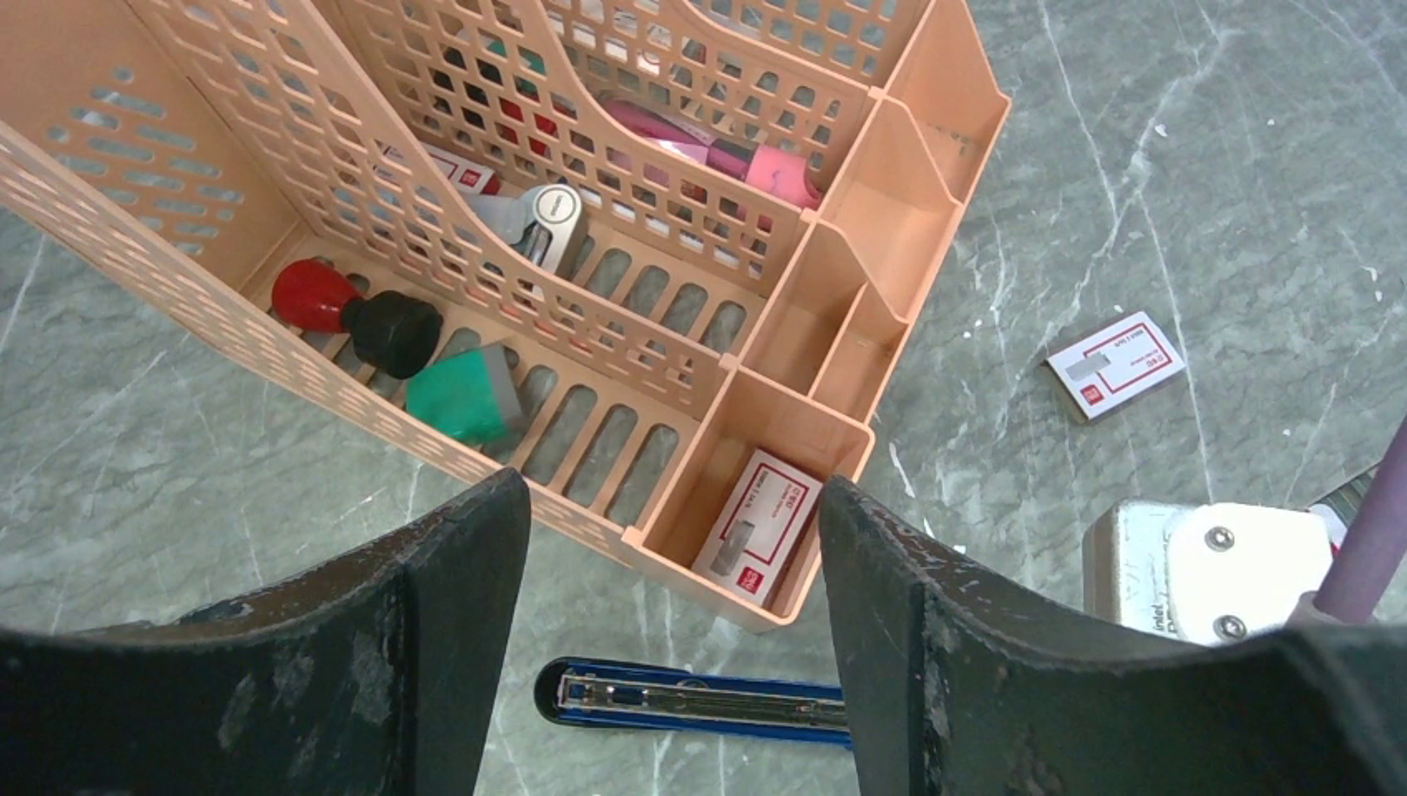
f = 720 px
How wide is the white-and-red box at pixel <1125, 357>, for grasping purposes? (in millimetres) About 39 millimetres.
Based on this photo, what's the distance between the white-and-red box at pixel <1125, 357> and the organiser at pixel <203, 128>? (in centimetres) I'd say 46.4 centimetres.
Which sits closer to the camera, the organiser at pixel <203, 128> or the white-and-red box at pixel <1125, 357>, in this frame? Pretty sure it's the organiser.
